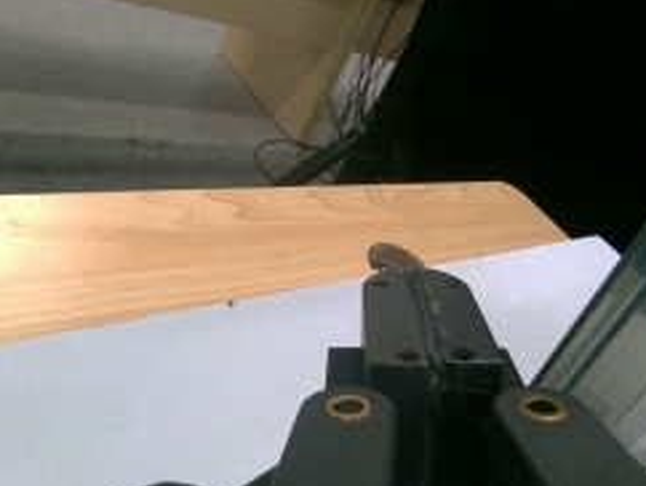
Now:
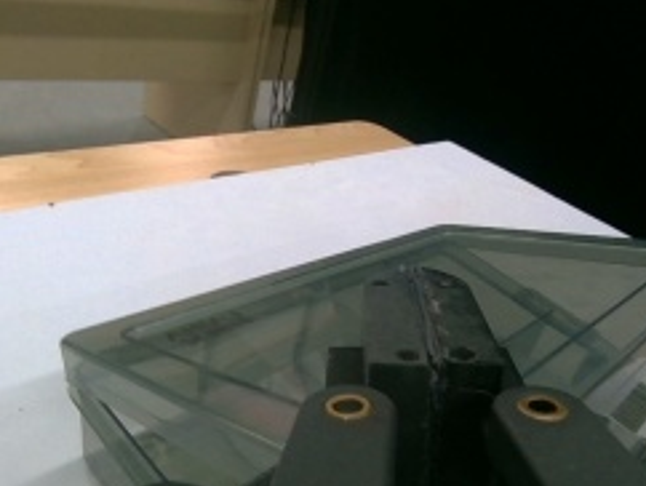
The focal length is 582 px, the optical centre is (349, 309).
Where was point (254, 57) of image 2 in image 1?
[353, 27]
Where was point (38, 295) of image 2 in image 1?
[233, 462]
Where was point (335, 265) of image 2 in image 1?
out of view
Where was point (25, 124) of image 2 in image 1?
[99, 35]
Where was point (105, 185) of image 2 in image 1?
[265, 250]
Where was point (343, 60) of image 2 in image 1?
[451, 60]
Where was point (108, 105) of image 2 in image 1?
[185, 33]
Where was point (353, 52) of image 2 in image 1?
[465, 55]
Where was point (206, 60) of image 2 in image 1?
[305, 19]
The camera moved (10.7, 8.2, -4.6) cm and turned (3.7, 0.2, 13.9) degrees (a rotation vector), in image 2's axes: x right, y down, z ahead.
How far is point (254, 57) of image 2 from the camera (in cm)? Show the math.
Same point in image 1: (353, 27)
Lens distortion: small
With the camera's turn undone = (353, 27) rotated by (-3.7, -0.2, -13.9) degrees = (289, 79)
Disparity in x = 289 − 254 = 35 px
Pixels from centre = 289 − 349 = -60 px
Depth = (focal length × move right − pixels from centre × move ahead) / disparity = (582 × 10.7 − (-60) × (-4.6)) / 35 = (6227.4 − 276) / 35 = 5951.4 / 35 = 170.0 cm
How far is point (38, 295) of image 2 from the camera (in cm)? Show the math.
Same point in image 1: (233, 462)
Lens distortion: small
With the camera's turn undone = (233, 462) rotated by (-3.7, -0.2, -13.9) degrees = (274, 527)
Disparity in x = 274 − 38 = 236 px
Pixels from centre = 274 − 349 = -75 px
Depth = (focal length × move right − pixels from centre × move ahead) / disparity = (582 × 10.7 − (-75) × (-4.6)) / 236 = (6227.4 − 345) / 236 = 5882.4 / 236 = 24.9 cm
